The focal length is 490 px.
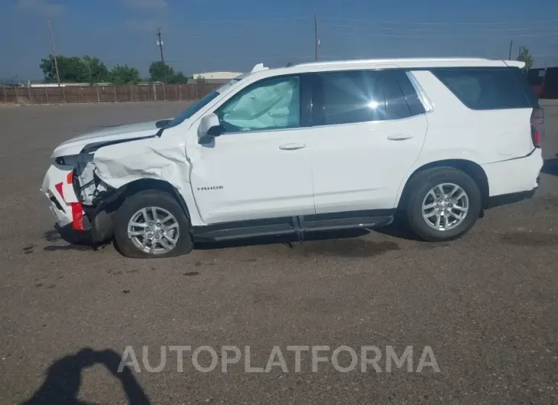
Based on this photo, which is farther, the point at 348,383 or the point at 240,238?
the point at 240,238

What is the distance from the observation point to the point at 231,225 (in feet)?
16.7

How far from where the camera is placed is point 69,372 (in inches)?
128

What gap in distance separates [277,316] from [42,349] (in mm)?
1736

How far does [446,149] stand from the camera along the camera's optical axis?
17.0ft

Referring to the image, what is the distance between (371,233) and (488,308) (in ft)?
6.89

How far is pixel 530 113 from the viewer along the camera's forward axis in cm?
539

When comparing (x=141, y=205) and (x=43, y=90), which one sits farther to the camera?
(x=43, y=90)

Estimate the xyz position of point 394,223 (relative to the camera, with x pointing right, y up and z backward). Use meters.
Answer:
(1.46, -0.27, -6.20)

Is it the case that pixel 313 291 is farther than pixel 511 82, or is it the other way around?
pixel 511 82

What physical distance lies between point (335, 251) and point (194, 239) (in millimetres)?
1514

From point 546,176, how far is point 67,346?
8255 millimetres

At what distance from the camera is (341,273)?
470cm

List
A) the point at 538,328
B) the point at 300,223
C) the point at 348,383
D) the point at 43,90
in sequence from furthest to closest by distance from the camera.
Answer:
the point at 43,90 → the point at 300,223 → the point at 538,328 → the point at 348,383

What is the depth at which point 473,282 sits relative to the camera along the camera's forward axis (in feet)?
14.4

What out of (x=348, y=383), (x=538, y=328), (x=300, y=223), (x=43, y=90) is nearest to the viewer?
(x=348, y=383)

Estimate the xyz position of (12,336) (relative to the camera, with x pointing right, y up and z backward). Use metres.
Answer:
(-2.03, -1.02, -3.73)

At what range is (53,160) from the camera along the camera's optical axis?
18.2ft

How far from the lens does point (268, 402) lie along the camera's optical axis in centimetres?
289

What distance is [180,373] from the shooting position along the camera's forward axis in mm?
3199

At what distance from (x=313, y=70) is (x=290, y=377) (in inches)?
125

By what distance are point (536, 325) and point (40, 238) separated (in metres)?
5.47

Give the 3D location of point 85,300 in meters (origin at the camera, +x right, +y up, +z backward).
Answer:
(-1.71, -0.86, -4.31)
